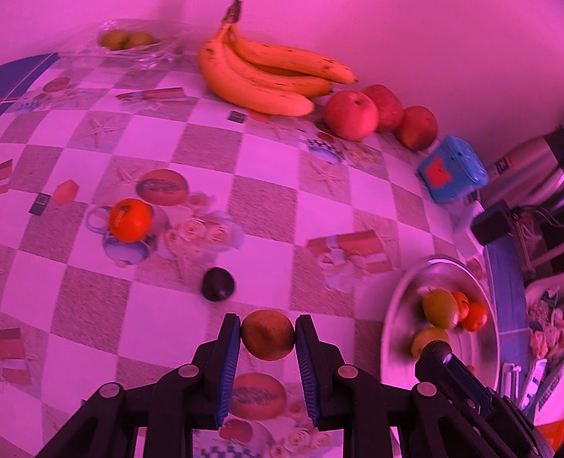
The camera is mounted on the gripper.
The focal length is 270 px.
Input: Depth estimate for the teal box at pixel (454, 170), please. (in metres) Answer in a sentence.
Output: Looking through the camera, the teal box at pixel (454, 170) is about 0.313 meters away.
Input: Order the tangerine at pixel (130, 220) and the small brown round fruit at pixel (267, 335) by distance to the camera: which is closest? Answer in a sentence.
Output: Out of the tangerine at pixel (130, 220) and the small brown round fruit at pixel (267, 335), closest to the camera is the small brown round fruit.
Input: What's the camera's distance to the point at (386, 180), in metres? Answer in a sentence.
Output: The point at (386, 180) is at a depth of 0.333 meters.
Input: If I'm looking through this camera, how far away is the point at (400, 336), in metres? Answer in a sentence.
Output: Along the camera's viewing axis, the point at (400, 336) is 0.238 meters out.
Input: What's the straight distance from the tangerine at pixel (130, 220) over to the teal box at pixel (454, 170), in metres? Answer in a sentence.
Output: The straight-line distance between the tangerine at pixel (130, 220) and the teal box at pixel (454, 170) is 0.392 meters.
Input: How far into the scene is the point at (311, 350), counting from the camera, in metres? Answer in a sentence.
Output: Along the camera's viewing axis, the point at (311, 350) is 0.086 meters out.
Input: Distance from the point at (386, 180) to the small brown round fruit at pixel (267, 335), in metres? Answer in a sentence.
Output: The distance separating the small brown round fruit at pixel (267, 335) and the point at (386, 180) is roughly 0.290 meters.
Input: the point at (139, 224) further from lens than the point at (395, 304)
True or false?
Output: false
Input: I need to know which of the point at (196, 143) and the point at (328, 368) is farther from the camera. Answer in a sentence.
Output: Between the point at (196, 143) and the point at (328, 368), the greater distance from the camera belongs to the point at (196, 143).
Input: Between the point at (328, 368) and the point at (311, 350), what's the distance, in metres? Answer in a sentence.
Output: The segment joining the point at (328, 368) and the point at (311, 350) has a length of 0.010 meters.
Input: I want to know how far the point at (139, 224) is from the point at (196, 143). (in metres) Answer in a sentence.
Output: The estimated distance from the point at (196, 143) to the point at (139, 224) is 0.118 meters.
